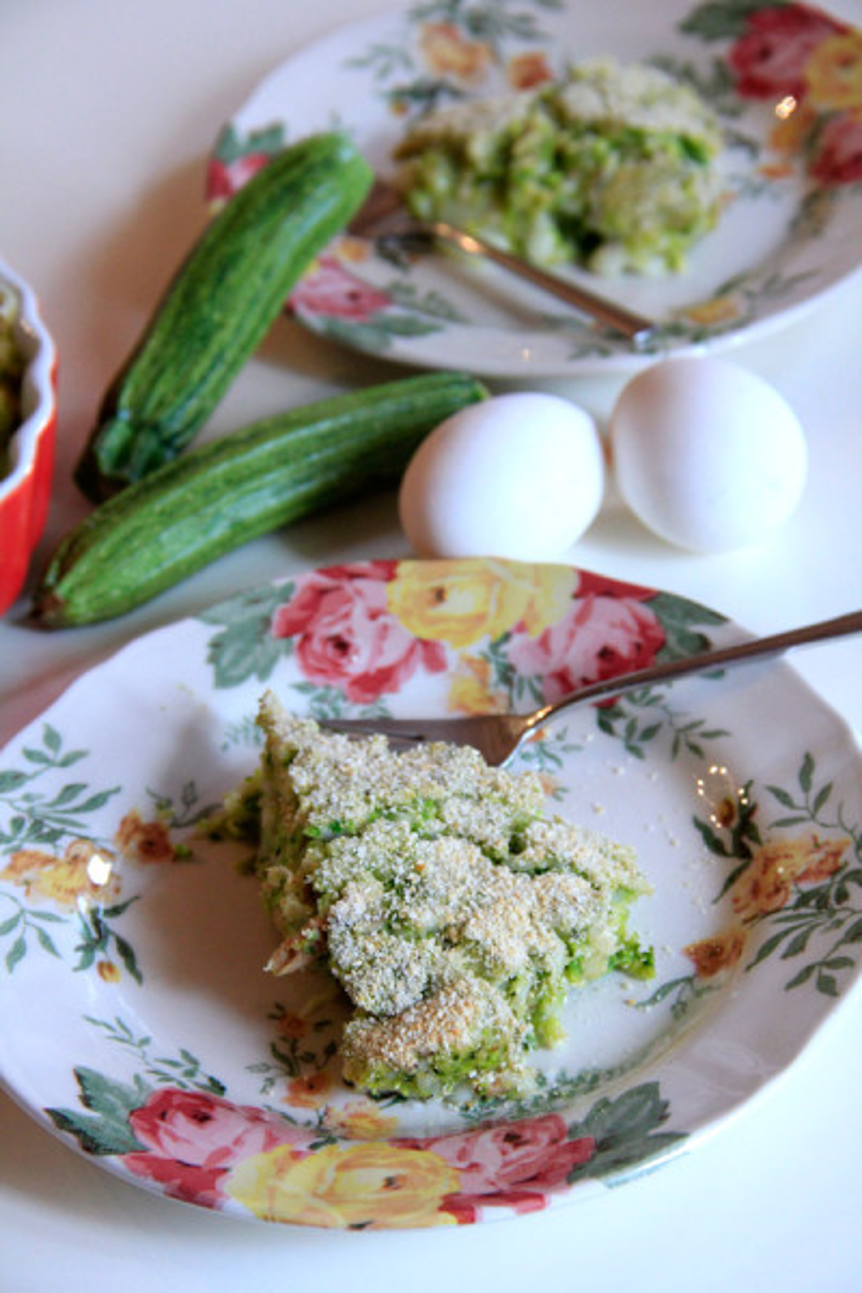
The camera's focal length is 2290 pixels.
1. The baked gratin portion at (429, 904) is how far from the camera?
0.488 m
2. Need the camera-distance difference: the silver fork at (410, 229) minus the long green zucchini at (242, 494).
0.120 m
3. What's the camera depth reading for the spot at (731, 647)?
0.564 m
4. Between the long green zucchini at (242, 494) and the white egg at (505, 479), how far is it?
0.075 m
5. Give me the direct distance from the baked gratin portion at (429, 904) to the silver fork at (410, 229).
0.318 m
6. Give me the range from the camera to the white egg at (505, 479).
0.597 m
